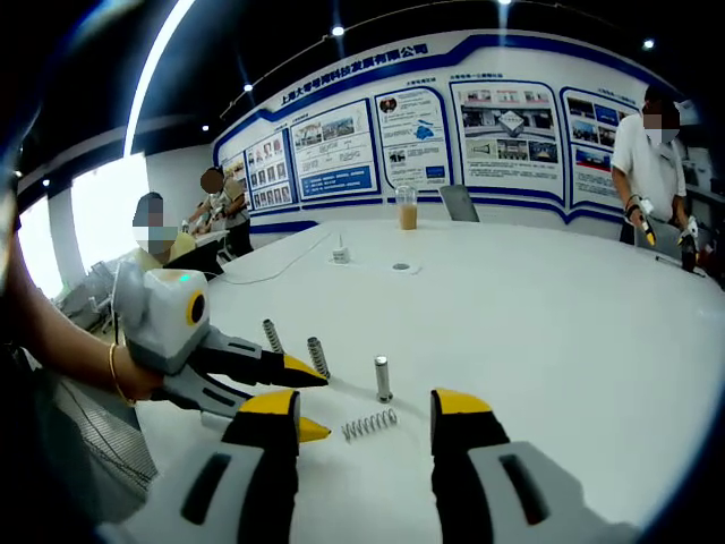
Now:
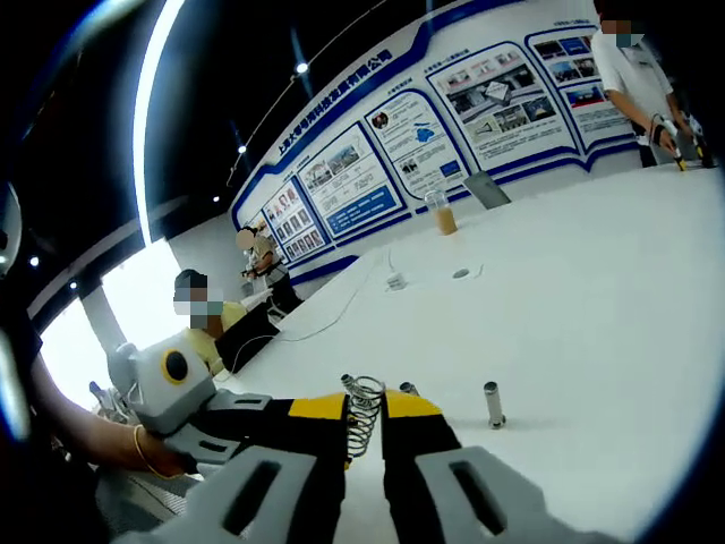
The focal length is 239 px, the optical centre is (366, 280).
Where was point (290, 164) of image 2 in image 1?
[287, 117]
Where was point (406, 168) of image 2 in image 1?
[393, 157]
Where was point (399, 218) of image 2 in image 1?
[369, 200]
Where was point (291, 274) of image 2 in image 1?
[252, 222]
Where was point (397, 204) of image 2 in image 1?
[372, 187]
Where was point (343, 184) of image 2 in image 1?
[330, 151]
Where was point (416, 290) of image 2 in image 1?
[355, 269]
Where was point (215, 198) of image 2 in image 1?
[204, 127]
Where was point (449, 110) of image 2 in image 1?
[457, 120]
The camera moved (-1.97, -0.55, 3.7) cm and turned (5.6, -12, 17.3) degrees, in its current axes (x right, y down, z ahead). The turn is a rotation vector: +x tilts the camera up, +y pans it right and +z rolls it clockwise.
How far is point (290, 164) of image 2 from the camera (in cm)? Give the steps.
Match in image 1: (287, 117)
Lens distortion: too large to triangulate
Depth by eye: about 283.0 cm
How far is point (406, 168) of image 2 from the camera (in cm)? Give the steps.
Match in image 1: (393, 157)
Lens distortion: too large to triangulate
Depth by eye: about 212.9 cm
